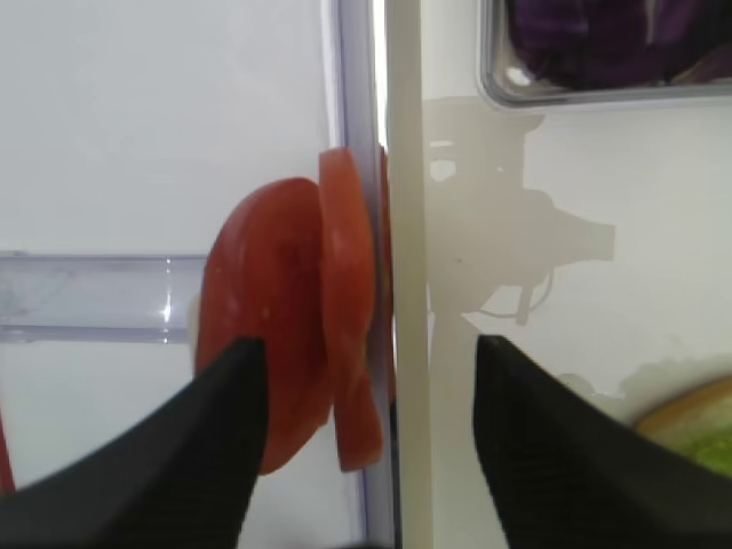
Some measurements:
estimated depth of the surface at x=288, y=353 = 6.1 inches
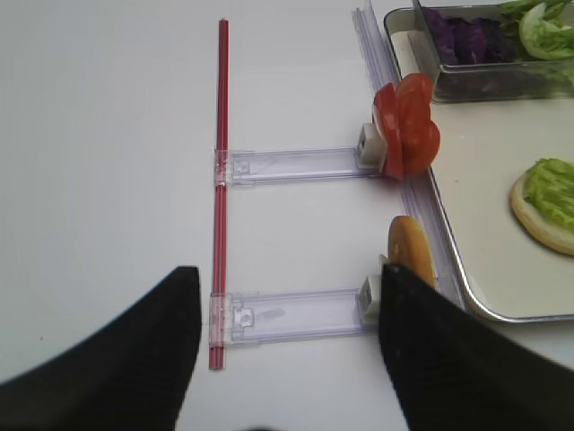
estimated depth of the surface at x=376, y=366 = 12.3 inches
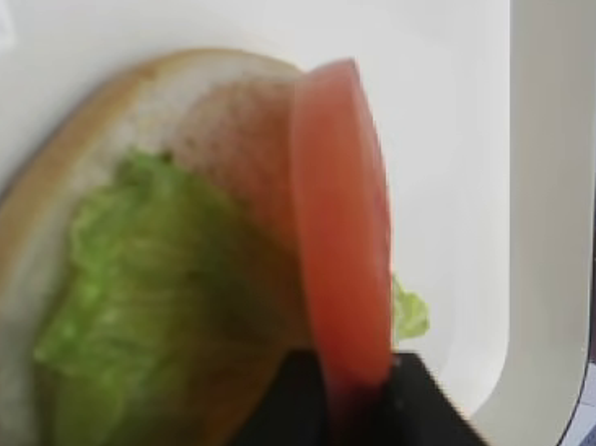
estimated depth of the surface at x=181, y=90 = 4.9 inches
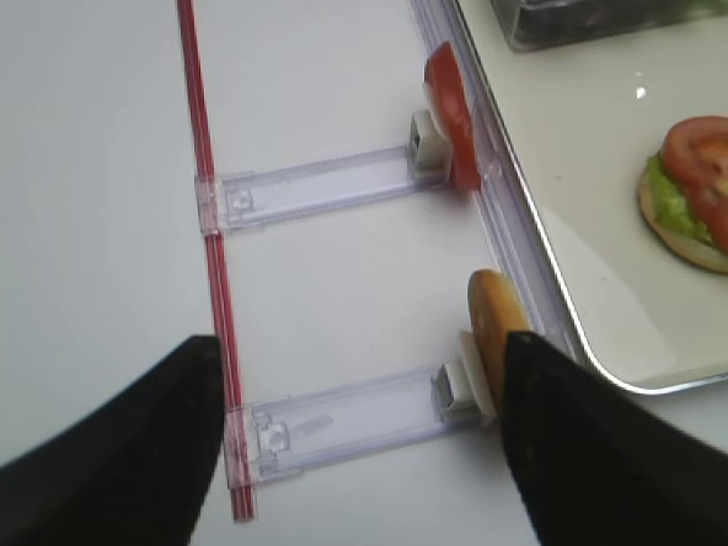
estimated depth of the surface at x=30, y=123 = 15.5 inches
